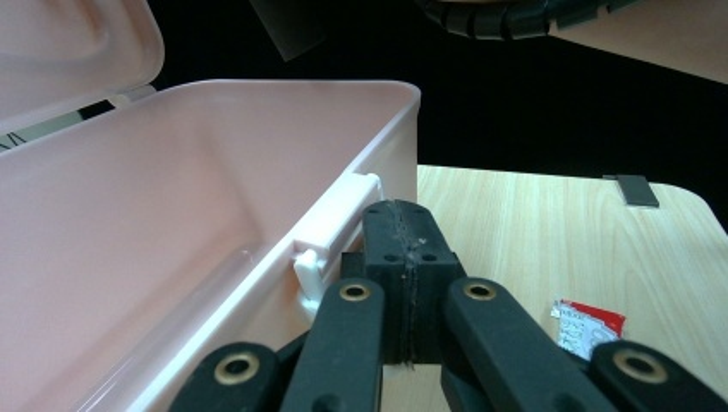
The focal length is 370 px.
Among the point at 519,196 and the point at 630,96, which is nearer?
the point at 519,196

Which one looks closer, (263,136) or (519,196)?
(263,136)

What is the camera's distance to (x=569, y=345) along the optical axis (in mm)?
188

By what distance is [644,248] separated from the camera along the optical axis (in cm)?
25.0

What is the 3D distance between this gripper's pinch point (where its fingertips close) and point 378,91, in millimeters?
98

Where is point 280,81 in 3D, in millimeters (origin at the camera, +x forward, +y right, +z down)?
(209, -47, -70)

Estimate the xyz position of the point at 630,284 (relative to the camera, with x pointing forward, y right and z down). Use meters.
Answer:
(0.226, 0.163, 0.048)

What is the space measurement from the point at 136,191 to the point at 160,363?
0.322 feet

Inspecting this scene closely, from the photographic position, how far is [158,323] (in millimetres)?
233

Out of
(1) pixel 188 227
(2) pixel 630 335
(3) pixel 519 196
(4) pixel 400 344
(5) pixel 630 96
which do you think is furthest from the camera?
(5) pixel 630 96

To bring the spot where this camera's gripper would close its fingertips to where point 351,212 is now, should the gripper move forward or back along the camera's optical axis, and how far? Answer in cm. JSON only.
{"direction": "back", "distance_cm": 2.8}

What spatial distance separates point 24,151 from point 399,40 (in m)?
0.689

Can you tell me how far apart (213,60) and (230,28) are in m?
0.114

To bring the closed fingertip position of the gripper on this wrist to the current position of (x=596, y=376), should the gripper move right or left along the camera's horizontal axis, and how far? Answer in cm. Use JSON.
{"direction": "right", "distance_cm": 2.4}

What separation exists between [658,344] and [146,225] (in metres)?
0.289

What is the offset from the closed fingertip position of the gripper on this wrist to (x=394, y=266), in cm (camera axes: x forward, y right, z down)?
(-4.0, -0.4, 0.4)

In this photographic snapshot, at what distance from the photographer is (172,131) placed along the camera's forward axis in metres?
0.227

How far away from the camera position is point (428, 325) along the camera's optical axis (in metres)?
0.076

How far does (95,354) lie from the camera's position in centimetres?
19.9

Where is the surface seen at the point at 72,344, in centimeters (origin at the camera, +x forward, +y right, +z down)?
(18.8, -14.8, 7.0)

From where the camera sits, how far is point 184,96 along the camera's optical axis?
0.227m

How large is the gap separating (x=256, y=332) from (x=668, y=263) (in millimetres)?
272

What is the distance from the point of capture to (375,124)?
0.198 metres

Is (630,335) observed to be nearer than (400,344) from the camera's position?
No

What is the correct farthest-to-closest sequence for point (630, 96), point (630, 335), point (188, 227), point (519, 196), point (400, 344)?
point (630, 96) → point (519, 196) → point (188, 227) → point (630, 335) → point (400, 344)

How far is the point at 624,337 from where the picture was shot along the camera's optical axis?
0.649ft

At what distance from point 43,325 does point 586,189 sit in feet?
1.220
